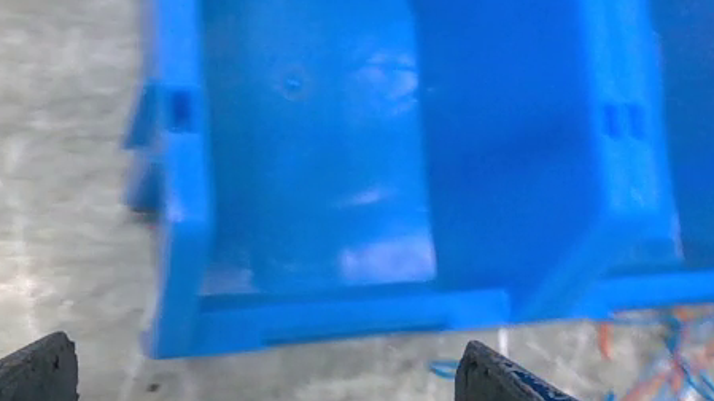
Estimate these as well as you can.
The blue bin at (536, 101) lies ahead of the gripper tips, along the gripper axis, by 5 inches.
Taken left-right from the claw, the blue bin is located 4 inches to the right.
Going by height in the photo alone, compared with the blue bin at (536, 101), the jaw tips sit lower.
